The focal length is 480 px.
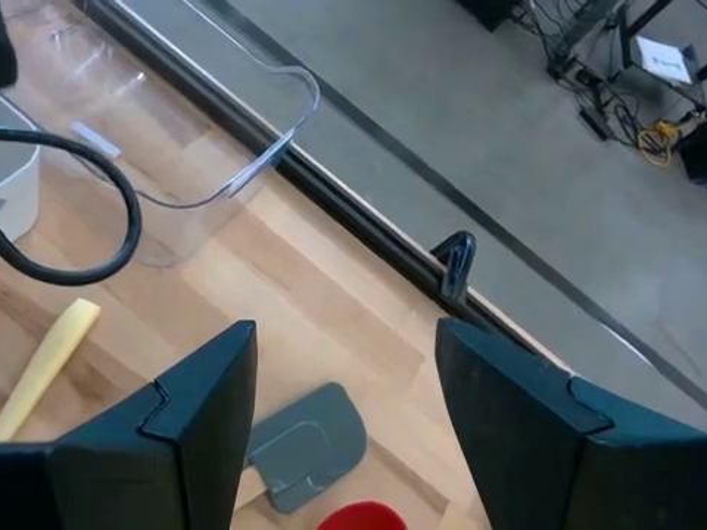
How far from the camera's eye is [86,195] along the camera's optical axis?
0.353 meters

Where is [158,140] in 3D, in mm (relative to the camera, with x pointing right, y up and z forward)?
(-168, 107, 400)

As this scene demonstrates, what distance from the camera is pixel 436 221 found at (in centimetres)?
169.1

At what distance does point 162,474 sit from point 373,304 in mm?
373

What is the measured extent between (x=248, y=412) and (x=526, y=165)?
2139 mm

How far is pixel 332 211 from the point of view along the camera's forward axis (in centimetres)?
44.1

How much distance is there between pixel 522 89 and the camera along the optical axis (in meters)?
2.305

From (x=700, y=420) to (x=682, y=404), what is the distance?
0.079 meters

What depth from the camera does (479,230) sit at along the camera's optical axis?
5.776 feet

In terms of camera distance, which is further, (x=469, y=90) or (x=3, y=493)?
(x=469, y=90)

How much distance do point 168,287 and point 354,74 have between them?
170.4 cm

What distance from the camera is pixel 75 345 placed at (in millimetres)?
300

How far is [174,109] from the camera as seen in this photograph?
16.59 inches

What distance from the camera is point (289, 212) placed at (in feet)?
1.398

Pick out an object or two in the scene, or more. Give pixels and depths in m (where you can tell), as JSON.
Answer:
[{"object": "yellow handle", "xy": [41, 367], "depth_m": 0.283}, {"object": "clear plastic tub", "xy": [211, 133]}]

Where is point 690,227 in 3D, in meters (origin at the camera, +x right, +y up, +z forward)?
(1.541, 0.173, 2.331)

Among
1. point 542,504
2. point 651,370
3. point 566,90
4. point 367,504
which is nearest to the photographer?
point 542,504

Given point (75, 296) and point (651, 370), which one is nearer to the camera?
point (75, 296)
